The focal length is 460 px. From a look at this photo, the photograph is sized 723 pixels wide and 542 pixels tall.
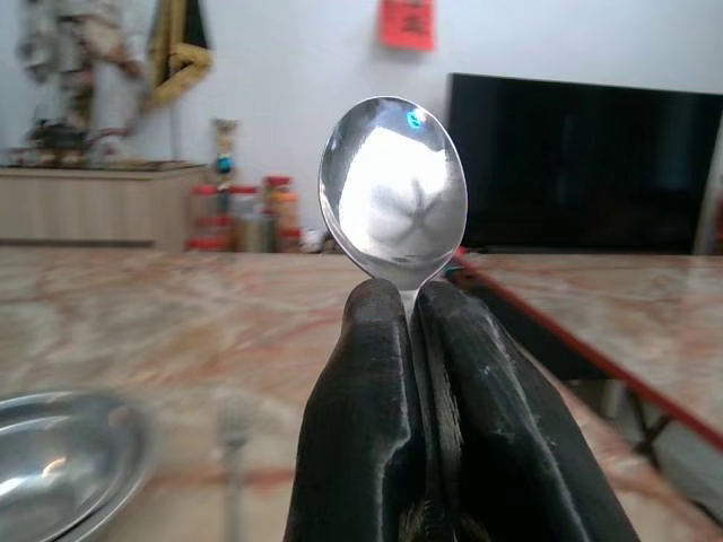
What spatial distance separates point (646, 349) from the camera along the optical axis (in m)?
0.586

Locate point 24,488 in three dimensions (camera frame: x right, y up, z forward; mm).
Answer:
(-205, -136, 276)

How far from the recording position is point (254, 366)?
0.489m

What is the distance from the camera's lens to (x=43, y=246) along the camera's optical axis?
1037 millimetres

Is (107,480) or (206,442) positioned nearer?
(107,480)

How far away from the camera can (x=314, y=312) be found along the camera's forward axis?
0.661 m

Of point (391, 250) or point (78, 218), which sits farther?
point (78, 218)

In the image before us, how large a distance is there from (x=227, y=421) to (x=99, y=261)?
25.62 inches

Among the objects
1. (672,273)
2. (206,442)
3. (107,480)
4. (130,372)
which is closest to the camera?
(107,480)

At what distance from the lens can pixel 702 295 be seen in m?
0.881

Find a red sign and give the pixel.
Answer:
(406, 23)

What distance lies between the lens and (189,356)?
0.504 m

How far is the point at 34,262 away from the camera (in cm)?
86.2

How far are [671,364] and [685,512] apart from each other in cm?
27.8

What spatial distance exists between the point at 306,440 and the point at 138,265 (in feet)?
2.985

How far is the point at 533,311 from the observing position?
2.440 ft

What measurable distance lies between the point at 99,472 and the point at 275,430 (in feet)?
0.430

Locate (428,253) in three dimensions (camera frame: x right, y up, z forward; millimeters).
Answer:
(17, 3, 118)
